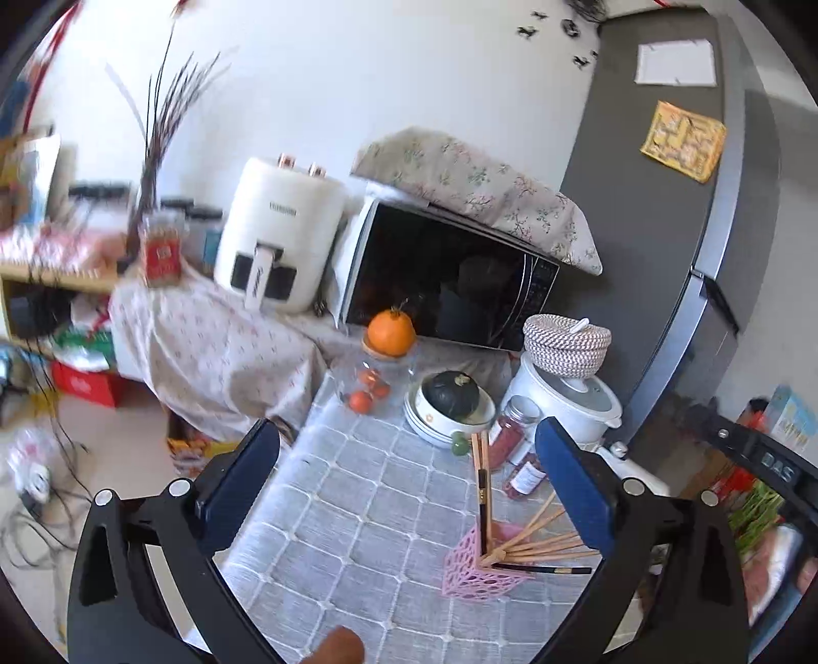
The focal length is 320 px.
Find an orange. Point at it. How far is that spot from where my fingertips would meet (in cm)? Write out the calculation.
Where the fingertips would meet: pixel (408, 416), depth ≈ 13.1 cm
Orange: pixel (391, 332), depth ≈ 51.5 cm
Ahead = object depth − fingertip depth = 51.5 − 13.1 = 38.4 cm
Right of the fingertips ≈ -2.7 cm
Down from the fingertips ≈ -3.7 cm
Total distance = √(ahead² + right² + down²) = √(38.4² + (-2.7)² + (-3.7)²) = 38.7 cm
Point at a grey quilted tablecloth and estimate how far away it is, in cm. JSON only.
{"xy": [358, 511], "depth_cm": 38.1}
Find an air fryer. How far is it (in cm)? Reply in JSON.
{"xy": [279, 240], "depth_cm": 53.7}
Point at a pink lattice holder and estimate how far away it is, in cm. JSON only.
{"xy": [473, 567], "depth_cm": 26.0}
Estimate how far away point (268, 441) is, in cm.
9.7
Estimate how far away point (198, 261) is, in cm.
57.4
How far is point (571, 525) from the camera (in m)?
0.437
